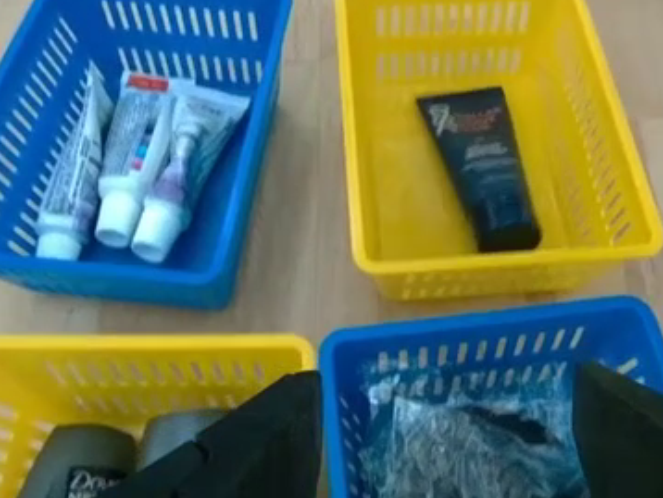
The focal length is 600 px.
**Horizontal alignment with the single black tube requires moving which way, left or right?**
right

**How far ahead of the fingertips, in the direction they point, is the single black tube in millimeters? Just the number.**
175

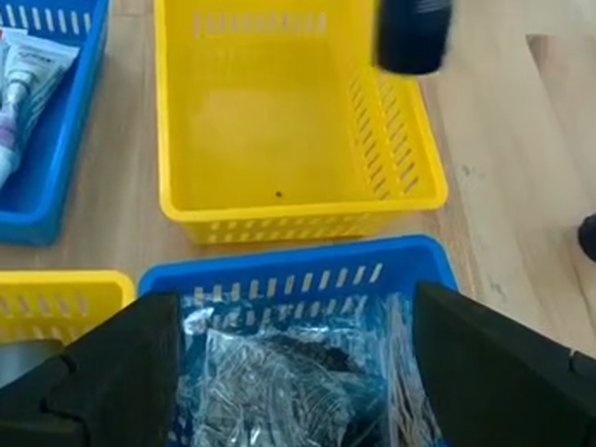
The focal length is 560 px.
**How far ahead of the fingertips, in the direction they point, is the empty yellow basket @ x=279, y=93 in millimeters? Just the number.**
215

